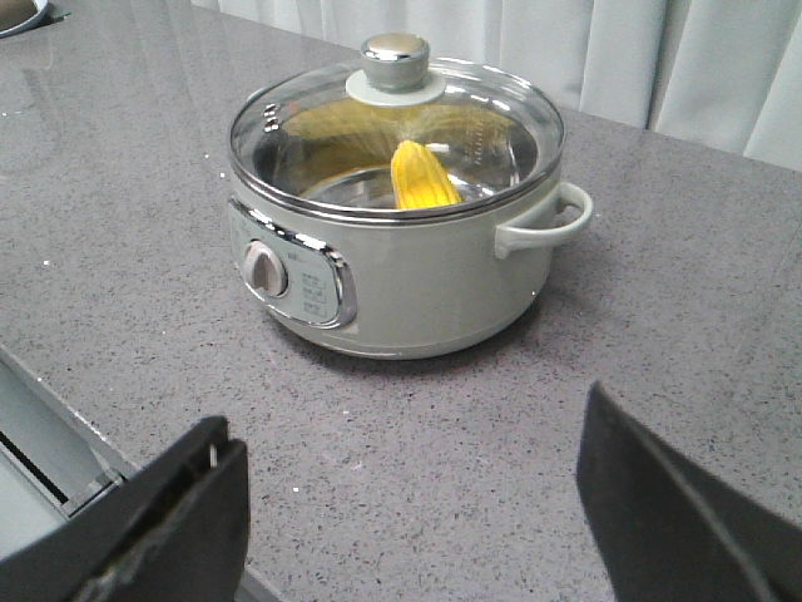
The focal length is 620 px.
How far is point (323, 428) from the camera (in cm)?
41.2
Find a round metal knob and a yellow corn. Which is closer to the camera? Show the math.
Round metal knob: pixel (394, 57), depth: about 39.7 cm
Yellow corn: pixel (421, 184), depth: about 46.4 cm
Depths: 39.7 < 46.4
Closer: round metal knob
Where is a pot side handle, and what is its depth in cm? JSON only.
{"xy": [510, 237], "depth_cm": 37.4}
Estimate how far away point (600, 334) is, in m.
0.475
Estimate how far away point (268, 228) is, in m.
0.390
